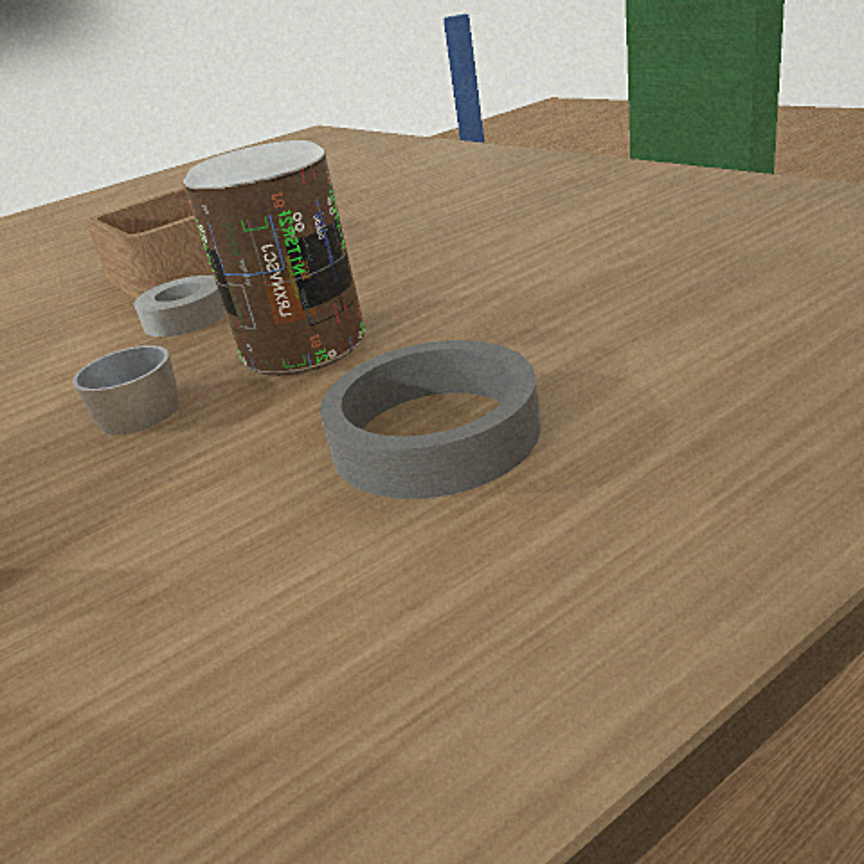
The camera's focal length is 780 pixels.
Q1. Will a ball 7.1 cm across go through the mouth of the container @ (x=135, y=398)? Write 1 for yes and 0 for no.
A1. 0

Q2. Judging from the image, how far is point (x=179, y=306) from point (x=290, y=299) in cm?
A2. 13.3

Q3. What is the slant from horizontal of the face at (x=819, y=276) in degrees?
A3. 0

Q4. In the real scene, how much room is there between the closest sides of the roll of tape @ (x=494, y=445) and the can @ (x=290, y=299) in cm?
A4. 5.6

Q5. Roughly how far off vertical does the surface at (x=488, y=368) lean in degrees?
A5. 0

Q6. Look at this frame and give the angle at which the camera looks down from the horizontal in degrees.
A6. 31

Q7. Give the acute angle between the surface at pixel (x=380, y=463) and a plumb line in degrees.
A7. 0

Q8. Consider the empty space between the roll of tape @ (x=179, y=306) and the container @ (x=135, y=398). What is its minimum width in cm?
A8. 8.0

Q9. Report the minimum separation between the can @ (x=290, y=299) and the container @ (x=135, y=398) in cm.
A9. 3.7

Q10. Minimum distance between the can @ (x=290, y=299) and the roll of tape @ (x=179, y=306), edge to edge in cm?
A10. 5.9

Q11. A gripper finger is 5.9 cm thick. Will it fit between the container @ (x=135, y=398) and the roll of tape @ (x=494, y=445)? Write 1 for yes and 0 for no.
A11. 1

